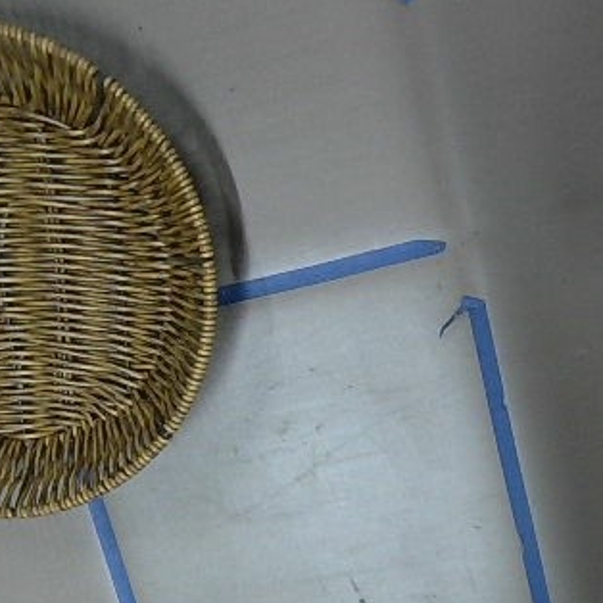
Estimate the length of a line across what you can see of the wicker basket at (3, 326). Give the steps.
True size ≈ 24.4 cm
Edges: (3, 25), (3, 515)
Size in the image = 515 - 25 = 490 px
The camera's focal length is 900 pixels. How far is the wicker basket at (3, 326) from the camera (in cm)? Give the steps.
Distance from the camera = focal length * true size / size in the image = 900 * 24.4 / 490 = 44.8 cm
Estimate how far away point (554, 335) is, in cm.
47.6
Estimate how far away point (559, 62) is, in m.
0.442
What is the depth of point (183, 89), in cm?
45.2
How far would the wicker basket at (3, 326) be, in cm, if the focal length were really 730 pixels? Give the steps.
Distance from the camera = focal length * true size / size in the image = 730 * 24.4 / 490 = 36.4 cm
